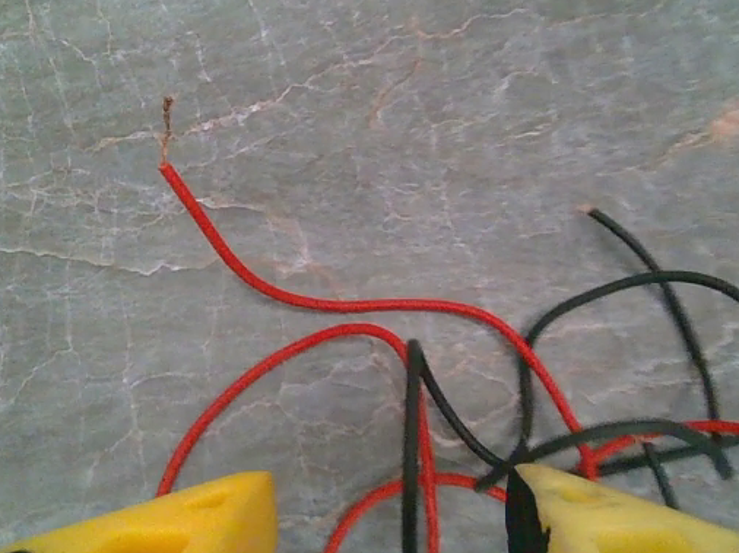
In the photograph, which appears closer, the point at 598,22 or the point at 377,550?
the point at 377,550

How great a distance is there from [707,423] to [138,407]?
169 mm

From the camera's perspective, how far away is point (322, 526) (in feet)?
0.535

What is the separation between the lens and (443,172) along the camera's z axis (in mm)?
187

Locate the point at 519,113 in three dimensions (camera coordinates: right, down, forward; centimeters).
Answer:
(5.1, -5.5, 19.3)

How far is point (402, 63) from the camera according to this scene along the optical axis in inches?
7.61

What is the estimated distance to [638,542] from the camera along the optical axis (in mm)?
70

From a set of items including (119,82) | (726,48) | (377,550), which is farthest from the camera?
(726,48)

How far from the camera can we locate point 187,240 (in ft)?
0.577

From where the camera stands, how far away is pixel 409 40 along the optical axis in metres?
0.195

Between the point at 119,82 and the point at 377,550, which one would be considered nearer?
the point at 377,550

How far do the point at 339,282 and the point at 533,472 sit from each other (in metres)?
0.102

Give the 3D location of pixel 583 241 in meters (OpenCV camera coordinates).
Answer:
(0.070, -0.011, 0.186)

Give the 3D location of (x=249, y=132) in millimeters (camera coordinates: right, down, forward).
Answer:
(-38, -46, 184)

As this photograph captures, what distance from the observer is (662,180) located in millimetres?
193

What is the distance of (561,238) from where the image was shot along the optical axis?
186 mm

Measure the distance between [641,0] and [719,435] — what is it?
0.154 metres

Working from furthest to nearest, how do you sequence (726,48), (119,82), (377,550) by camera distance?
(726,48) > (119,82) > (377,550)

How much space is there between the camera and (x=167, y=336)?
17.0 centimetres

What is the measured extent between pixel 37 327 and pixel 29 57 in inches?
3.39

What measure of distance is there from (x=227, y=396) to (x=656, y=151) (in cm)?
16.2

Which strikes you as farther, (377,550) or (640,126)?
(640,126)
